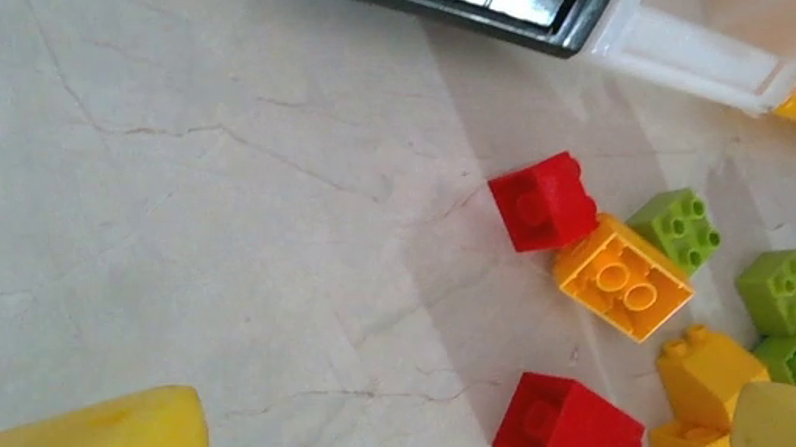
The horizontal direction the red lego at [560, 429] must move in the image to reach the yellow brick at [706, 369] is right.
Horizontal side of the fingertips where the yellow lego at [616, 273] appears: right
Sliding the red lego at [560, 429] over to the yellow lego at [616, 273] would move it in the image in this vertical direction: up.
